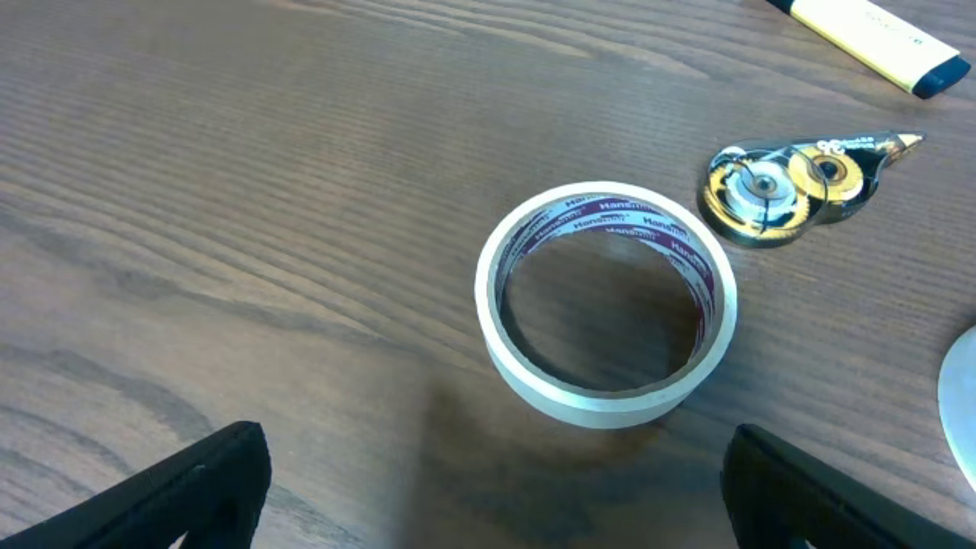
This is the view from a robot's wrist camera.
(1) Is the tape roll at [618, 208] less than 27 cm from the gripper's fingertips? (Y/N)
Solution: Y.
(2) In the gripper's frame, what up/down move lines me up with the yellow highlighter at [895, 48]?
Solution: Up by 0.067 m.
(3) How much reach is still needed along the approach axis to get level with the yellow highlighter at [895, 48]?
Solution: 0.187 m.
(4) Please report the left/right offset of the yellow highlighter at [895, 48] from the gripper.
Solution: Right by 0.192 m.
